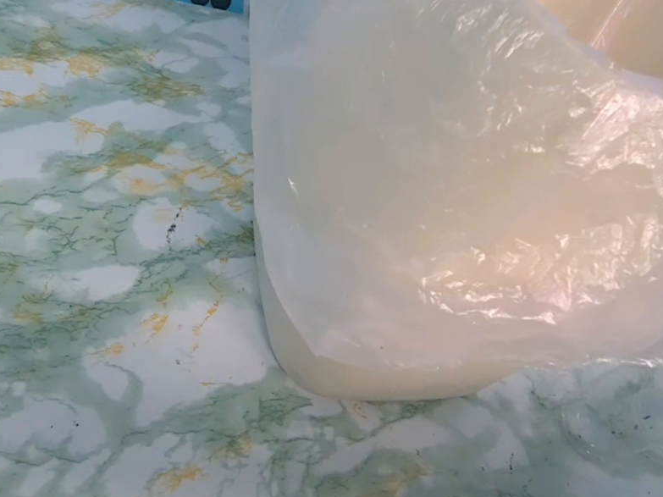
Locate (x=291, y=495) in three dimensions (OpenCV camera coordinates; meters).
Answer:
(-0.025, 0.140, 0.338)

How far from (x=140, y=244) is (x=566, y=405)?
0.35m

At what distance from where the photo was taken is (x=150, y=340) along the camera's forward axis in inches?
13.74

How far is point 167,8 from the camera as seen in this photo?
532 mm

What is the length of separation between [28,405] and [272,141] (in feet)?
0.67

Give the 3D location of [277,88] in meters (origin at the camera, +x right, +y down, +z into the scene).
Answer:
(-0.022, -0.057, 0.219)

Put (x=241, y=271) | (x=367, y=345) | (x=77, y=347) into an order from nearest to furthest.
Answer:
(x=367, y=345) → (x=77, y=347) → (x=241, y=271)

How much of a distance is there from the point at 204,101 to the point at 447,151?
0.35 meters

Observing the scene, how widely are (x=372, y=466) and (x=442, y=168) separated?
0.24 m

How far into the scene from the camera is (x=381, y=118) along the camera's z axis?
191mm

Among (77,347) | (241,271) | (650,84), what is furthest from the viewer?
(241,271)

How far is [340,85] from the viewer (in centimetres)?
19.7

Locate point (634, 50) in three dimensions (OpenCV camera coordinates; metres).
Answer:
(0.171, -0.106, 0.360)

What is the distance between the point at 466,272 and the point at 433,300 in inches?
0.54

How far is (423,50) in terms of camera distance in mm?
181

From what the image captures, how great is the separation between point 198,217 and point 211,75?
0.15 meters

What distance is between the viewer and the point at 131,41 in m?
0.49

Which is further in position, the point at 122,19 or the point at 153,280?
the point at 122,19

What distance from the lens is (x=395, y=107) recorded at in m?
0.19

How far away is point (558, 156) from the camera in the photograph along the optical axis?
17.8cm

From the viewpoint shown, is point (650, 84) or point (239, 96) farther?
point (239, 96)

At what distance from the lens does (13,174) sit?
14.52 inches

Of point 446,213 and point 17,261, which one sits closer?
point 446,213
